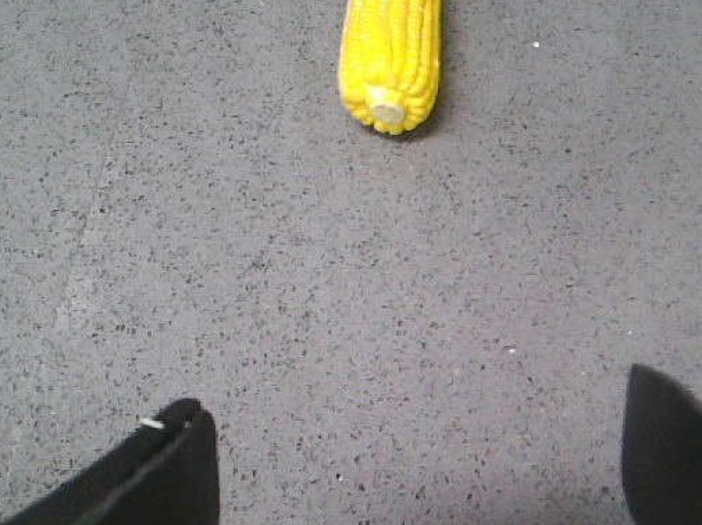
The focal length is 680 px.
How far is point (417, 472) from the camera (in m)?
0.270
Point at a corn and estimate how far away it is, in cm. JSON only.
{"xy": [389, 34], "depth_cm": 33.8}
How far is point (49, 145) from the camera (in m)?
0.353
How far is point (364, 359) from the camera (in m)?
0.296
